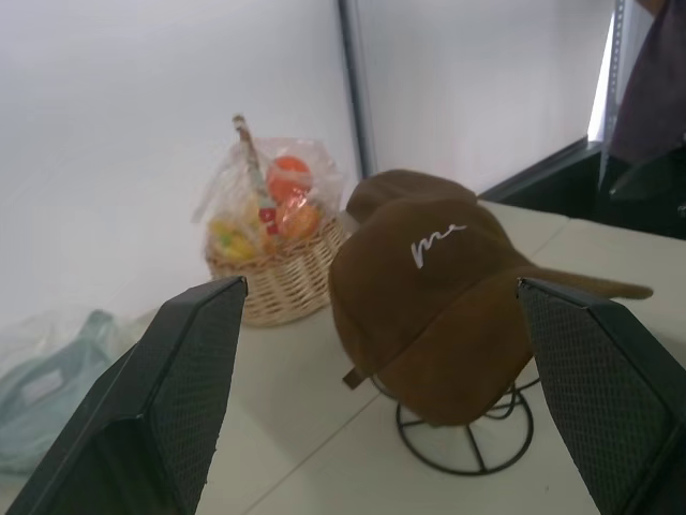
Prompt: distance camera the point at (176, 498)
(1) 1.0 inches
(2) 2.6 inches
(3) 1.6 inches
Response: 2

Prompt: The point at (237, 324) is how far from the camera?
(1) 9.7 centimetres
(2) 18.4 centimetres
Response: 1

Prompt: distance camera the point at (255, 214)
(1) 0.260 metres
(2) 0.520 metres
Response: 2

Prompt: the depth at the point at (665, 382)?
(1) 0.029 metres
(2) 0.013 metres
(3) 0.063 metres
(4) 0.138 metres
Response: 3

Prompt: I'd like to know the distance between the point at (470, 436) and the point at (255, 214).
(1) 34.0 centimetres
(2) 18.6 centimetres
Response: 1

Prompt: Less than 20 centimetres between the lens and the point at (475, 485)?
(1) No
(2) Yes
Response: 1

